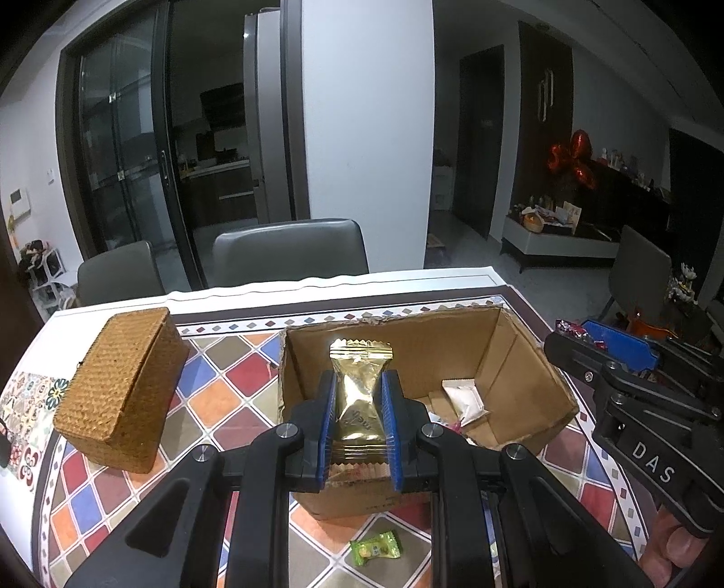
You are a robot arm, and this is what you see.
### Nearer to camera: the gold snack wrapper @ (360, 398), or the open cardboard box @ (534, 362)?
the gold snack wrapper

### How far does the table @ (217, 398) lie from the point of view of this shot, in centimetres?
35.2 cm

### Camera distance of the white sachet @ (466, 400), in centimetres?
30.4 cm

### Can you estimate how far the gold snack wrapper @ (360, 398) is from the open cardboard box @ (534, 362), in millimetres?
204 mm

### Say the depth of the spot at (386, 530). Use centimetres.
21.7 cm

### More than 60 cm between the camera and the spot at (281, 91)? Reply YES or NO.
YES

